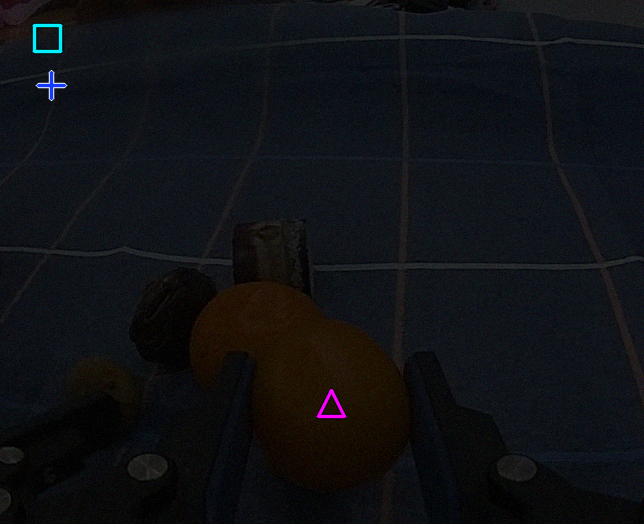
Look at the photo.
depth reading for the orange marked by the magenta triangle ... 4.0 in.
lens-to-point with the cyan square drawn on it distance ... 15.1 in.
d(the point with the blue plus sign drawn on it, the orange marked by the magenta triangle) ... 14.9 in.
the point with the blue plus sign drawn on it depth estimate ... 14.3 in.
